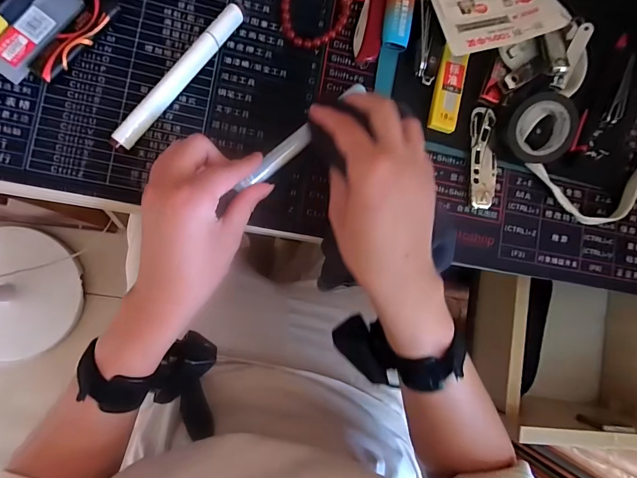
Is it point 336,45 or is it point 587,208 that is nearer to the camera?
point 336,45

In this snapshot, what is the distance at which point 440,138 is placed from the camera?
33.3 centimetres

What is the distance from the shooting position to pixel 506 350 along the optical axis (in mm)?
420

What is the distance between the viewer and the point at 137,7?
28.8cm

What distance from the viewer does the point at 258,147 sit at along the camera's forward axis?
30.3 cm

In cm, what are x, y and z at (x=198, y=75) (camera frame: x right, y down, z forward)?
(-9.7, -13.1, 29.4)

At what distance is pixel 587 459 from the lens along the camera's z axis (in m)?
0.590

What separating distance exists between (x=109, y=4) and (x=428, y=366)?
0.369 metres

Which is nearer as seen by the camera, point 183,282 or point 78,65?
point 183,282

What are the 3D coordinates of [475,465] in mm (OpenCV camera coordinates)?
(123, 178, 288)

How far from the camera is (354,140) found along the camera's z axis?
0.850 ft

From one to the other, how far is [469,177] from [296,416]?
31.2 centimetres

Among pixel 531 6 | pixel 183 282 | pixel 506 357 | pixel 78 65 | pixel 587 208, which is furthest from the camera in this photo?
pixel 506 357

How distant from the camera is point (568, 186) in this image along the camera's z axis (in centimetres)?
36.6

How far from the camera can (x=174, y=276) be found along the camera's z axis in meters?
0.237

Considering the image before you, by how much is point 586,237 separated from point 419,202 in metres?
0.211

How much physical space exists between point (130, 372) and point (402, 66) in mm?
334

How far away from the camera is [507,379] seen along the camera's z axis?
1.348 ft

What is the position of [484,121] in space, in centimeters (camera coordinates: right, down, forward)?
(14.7, -10.4, 33.8)

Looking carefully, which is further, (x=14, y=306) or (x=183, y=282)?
(x=14, y=306)

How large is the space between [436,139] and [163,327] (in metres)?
0.274

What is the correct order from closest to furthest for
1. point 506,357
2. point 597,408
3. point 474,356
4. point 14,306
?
1. point 506,357
2. point 474,356
3. point 597,408
4. point 14,306

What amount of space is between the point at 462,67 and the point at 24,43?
0.348m
